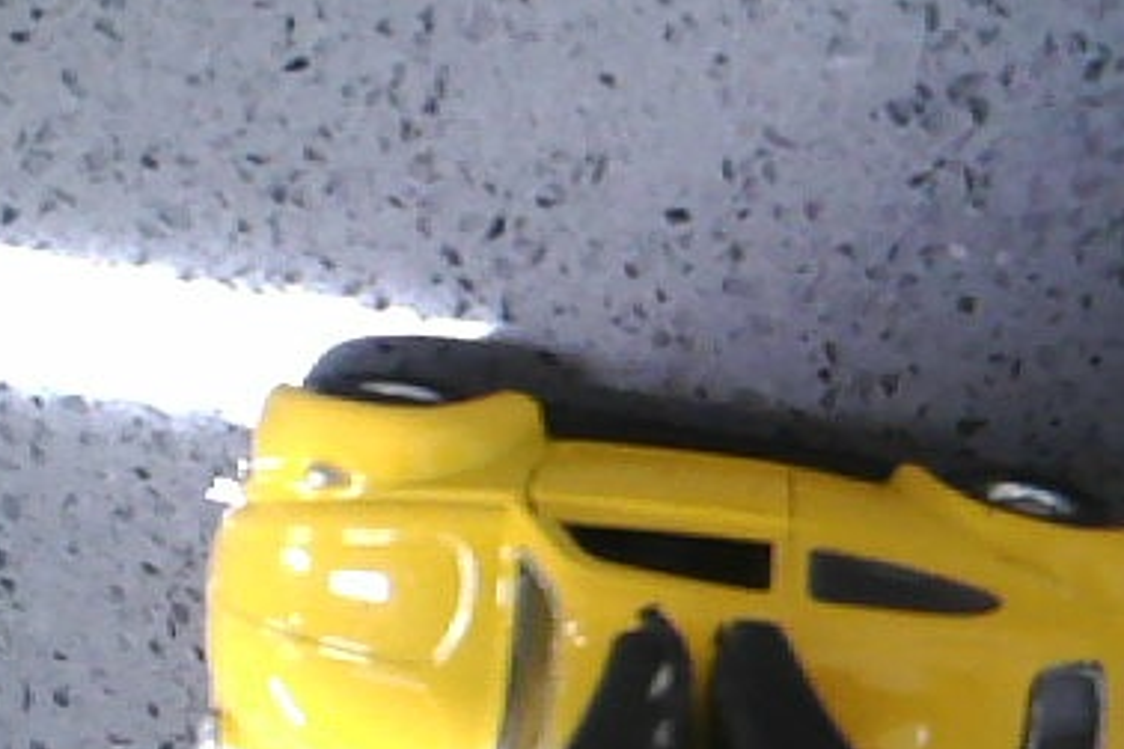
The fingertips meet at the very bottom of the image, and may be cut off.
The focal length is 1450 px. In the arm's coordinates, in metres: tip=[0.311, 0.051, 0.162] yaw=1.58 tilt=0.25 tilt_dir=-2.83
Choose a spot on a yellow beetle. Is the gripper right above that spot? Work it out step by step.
Yellow beetle: at (432, 566)
Spot straight below the gripper: (723, 557)
Error right in the picture ≈ -0.027 m
Error up in the picture ≈ 0.007 m
Picture right, in the arm's axes = (cos(yaw), sin(yaw)) = (cos(1.58), sin(1.58)) = (-0.009, 1.000)
Picture up, in the arm's axes = (-sin(yaw), cos(yaw)) = (-1.000, -0.009)
Move = error right × picture right + error up × picture up = -0.027 × (-0.009, 1.000) + 0.007 × (-1.000, -0.009) = (-0.007, -0.027) m
Target = tip + move = (0.311, 0.051) + (-0.007, -0.027) = (0.304, 0.024) m
Length of the move = √((-0.007)² + (-0.027)²) = 0.028 m
Lined up (within 0.02 m)? 0.028 ≥ 0.02, so no
